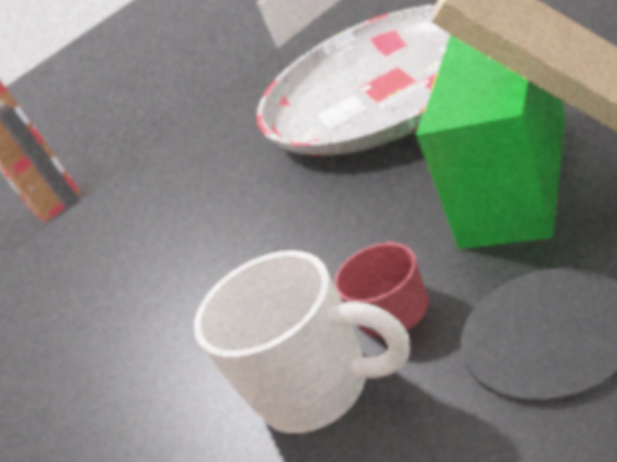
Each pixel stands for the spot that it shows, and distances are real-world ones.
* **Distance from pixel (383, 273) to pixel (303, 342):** 10.7 cm
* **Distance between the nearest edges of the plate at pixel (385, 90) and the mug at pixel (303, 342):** 16.7 cm
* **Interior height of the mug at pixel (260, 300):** 6.2 cm
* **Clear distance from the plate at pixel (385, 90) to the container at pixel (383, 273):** 13.1 cm
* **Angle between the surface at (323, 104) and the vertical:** 90 deg
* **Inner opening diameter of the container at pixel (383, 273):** 4.3 cm
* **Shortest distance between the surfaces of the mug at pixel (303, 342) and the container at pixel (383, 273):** 0.7 cm
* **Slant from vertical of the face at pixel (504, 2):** 43 deg
